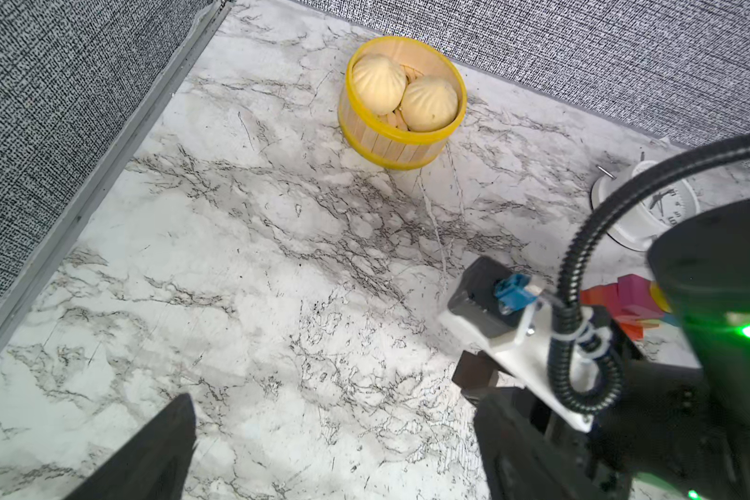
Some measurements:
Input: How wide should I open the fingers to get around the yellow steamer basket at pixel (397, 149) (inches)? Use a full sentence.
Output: From the image, the width of the yellow steamer basket at pixel (397, 149) is estimated at 6.1 in.
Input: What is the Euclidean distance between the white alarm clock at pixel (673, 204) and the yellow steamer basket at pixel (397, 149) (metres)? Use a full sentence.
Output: The estimated distance from the yellow steamer basket at pixel (397, 149) to the white alarm clock at pixel (673, 204) is 0.390 m.
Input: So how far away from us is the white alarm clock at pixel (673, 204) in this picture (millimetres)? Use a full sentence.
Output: The white alarm clock at pixel (673, 204) has a depth from the camera of 431 mm.
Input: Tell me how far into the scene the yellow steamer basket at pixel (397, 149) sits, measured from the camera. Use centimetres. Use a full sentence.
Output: The camera sees the yellow steamer basket at pixel (397, 149) at a depth of 39.8 cm.
